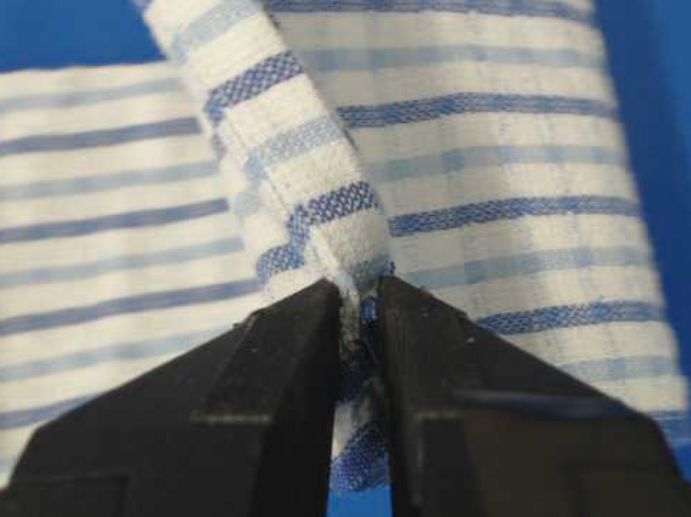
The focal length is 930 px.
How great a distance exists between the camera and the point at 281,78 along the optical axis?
0.177 m

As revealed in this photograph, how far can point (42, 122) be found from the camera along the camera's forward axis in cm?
27.5

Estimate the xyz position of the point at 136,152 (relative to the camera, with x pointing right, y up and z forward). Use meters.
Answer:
(-0.060, 0.031, 0.271)

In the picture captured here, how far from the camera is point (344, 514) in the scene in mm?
244

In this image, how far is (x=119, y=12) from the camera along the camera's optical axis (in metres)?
0.316

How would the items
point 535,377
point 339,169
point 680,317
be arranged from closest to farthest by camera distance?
point 535,377
point 339,169
point 680,317

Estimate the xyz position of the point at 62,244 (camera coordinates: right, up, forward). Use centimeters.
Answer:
(-8.0, 0.4, 26.6)

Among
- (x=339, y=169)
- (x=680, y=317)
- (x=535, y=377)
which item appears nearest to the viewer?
(x=535, y=377)

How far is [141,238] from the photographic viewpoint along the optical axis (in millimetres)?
265

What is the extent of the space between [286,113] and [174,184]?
0.327ft

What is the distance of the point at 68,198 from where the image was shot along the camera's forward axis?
10.61 inches

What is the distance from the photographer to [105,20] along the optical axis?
314mm

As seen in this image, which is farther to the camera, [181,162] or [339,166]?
[181,162]

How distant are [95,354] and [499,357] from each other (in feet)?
0.567

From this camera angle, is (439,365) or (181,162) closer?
(439,365)

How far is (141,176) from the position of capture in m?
0.269

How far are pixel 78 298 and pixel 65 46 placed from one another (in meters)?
0.097

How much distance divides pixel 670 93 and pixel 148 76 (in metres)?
0.157

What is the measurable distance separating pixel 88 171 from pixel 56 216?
16 millimetres

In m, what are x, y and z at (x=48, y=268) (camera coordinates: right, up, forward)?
(-0.084, -0.003, 0.264)

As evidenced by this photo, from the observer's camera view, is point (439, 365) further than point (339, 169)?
No

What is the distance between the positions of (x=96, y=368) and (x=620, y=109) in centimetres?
17.1

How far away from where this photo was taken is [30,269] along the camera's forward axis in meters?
0.264
